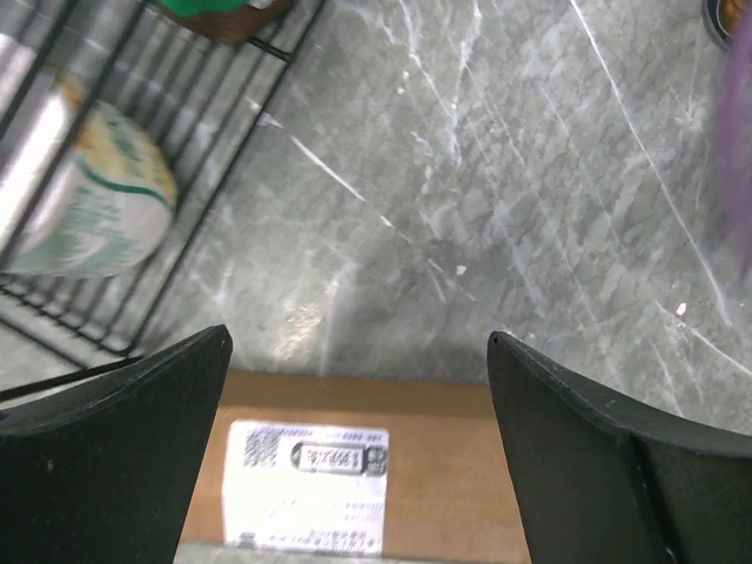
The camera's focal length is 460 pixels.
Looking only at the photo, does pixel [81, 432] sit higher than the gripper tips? no
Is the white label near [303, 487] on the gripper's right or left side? left
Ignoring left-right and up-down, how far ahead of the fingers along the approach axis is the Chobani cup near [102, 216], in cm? approximately 7.9 cm
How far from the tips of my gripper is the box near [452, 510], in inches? approximately 4.5 in
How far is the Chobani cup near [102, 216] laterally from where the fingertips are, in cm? left 12.4 cm
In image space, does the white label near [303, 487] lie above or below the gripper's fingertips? below
